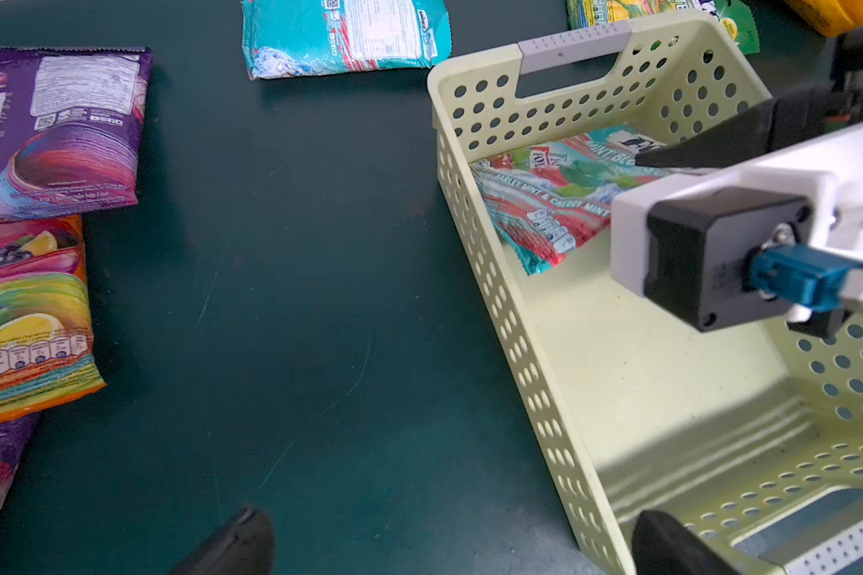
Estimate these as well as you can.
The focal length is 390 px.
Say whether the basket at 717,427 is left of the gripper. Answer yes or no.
no
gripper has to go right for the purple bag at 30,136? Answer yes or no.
no
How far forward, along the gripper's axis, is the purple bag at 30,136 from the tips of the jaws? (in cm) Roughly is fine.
22
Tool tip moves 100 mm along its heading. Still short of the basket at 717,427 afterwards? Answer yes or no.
yes
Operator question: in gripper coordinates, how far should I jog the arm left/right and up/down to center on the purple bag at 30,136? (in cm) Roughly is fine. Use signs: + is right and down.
-28, -7
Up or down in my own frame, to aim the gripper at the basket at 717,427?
down
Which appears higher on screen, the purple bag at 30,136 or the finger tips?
the purple bag at 30,136
